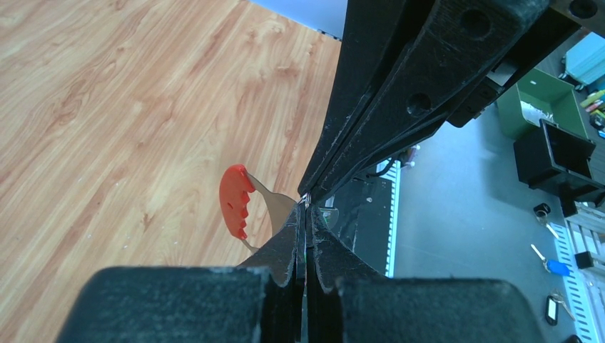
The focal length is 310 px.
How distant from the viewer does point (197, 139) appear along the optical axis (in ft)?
1.47

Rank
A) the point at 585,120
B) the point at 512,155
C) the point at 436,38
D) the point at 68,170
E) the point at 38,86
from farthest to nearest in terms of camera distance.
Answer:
the point at 585,120, the point at 512,155, the point at 38,86, the point at 68,170, the point at 436,38

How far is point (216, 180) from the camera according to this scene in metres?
0.43

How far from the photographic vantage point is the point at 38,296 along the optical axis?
1.009 feet

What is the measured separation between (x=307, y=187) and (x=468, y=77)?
3.48 inches

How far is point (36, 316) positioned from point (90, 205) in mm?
120

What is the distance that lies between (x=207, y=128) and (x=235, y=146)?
0.05 meters

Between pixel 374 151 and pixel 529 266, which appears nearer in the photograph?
pixel 374 151

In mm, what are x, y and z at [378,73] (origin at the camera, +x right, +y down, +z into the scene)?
(25, -35, 109)

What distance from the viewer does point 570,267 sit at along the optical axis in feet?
1.83

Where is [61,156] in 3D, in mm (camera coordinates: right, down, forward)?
(-305, -23, 378)

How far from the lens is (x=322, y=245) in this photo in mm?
96

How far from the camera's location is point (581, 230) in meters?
0.62

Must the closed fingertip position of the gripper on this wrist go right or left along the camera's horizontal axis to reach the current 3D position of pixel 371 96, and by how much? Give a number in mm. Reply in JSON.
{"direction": "right", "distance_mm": 25}

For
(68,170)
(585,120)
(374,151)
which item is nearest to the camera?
(374,151)

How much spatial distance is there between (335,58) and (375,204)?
32.8 cm

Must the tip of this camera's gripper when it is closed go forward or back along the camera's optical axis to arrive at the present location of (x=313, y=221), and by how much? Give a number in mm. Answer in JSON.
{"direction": "back", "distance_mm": 27}

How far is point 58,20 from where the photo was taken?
471 mm

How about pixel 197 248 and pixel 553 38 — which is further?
pixel 197 248

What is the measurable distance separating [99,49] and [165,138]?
18.9 cm

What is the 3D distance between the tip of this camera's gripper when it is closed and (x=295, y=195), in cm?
30.7

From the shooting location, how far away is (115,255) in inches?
13.60

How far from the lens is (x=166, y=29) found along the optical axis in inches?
20.96

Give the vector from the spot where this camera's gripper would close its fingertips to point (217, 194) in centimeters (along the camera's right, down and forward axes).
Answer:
(-12.2, 0.9, 26.9)

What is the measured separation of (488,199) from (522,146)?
17.6 cm

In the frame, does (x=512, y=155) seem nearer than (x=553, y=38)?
No

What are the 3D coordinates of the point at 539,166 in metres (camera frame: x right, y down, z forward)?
(0.451, -0.015, 0.596)
